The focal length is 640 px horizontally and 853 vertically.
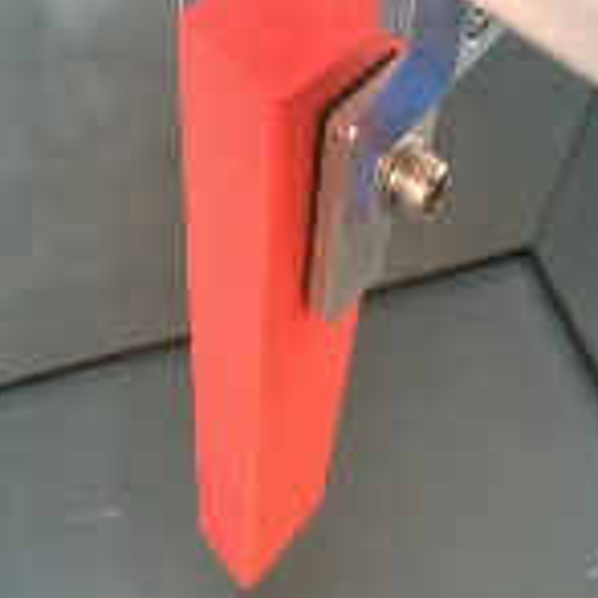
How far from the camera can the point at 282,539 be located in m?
0.218

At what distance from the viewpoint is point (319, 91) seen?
0.123 m

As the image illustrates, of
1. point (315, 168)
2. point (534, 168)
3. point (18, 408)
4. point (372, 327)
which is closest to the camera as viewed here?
point (315, 168)

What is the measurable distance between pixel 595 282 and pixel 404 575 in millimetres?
179

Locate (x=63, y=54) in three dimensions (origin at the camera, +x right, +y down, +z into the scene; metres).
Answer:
(-0.120, -0.093, 0.322)

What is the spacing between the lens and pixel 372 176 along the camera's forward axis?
0.410ft

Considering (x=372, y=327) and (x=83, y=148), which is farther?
(x=372, y=327)

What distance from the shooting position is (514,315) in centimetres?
39.2

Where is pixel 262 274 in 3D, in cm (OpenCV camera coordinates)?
(-0.8, -0.4, 14.0)

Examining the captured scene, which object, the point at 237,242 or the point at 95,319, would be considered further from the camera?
the point at 95,319

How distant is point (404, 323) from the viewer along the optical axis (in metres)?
0.381

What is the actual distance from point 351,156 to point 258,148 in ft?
0.059

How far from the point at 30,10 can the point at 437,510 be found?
0.911ft

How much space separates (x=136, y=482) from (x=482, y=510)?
0.175 m

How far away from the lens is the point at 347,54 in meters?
0.122

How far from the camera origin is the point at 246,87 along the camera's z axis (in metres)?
0.118

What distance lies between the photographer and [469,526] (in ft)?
1.043

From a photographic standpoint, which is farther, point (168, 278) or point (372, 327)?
point (372, 327)

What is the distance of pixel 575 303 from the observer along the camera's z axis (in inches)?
15.19

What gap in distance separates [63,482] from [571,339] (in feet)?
0.963

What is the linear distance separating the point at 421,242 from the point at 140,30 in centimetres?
18.4

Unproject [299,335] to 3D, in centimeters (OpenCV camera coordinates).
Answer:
(0.0, 0.7, 16.0)

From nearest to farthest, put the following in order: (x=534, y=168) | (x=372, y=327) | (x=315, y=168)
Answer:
(x=315, y=168) < (x=372, y=327) < (x=534, y=168)
